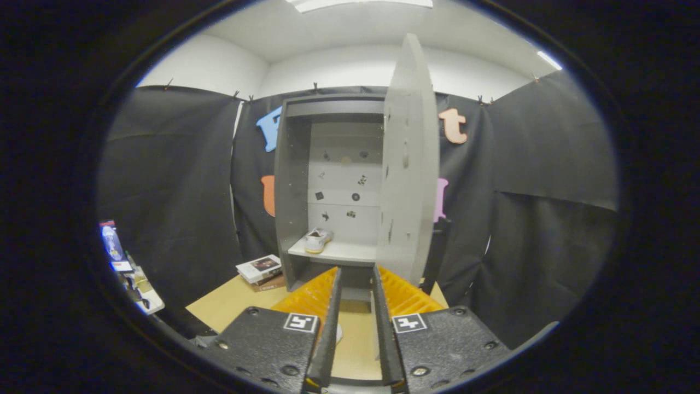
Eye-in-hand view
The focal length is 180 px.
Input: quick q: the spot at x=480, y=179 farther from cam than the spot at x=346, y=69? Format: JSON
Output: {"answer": false}
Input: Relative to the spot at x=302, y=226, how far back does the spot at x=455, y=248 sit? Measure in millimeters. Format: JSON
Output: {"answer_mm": 194}
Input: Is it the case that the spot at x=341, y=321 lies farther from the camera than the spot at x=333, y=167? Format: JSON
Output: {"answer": false}
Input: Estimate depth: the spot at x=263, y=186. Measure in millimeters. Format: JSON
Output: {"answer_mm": 1043}
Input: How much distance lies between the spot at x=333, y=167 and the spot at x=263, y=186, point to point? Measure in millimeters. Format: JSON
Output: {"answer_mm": 554}
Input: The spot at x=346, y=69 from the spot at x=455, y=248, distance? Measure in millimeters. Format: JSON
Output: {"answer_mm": 1753}
